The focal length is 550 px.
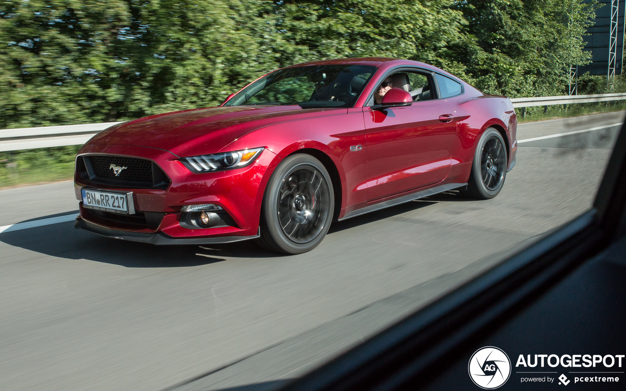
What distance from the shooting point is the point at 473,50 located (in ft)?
65.2

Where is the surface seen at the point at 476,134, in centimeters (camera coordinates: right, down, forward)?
(166, -63, 558)

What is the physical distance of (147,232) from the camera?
3.57 metres

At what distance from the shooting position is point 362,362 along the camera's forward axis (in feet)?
4.43

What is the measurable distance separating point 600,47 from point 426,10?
15461 millimetres

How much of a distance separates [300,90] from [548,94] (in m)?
16.4

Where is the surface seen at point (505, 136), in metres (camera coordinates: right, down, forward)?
(2.13, -0.66, 6.09)

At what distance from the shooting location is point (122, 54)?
30.1ft

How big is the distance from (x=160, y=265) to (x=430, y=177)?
8.64 feet

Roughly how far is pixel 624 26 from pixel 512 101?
15.3 m

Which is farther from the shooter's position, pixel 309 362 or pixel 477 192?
pixel 477 192

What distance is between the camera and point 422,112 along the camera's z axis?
16.4ft

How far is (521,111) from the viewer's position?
17312 mm

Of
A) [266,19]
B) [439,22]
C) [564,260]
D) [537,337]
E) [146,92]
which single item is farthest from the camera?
[439,22]

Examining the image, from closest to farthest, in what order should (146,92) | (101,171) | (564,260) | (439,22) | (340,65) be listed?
(564,260)
(101,171)
(340,65)
(146,92)
(439,22)

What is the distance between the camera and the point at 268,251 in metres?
3.98

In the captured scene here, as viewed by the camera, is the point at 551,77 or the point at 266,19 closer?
the point at 266,19

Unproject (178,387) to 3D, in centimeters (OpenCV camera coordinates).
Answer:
(-51, 73, 210)

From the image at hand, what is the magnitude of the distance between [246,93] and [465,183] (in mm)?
2382

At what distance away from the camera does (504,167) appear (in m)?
6.09

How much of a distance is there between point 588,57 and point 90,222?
3.31 m

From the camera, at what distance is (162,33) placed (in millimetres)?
9477

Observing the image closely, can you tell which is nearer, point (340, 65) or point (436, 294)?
point (436, 294)
